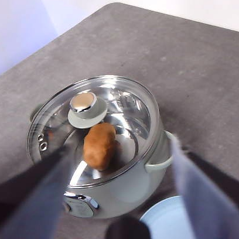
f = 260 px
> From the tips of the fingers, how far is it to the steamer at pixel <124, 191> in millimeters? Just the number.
305
